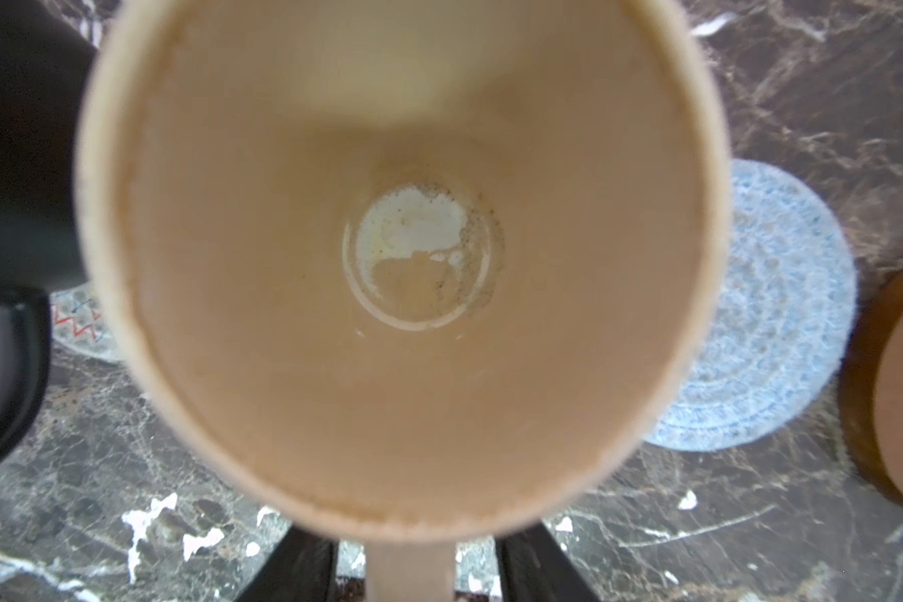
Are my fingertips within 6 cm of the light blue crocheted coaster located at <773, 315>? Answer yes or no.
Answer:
No.
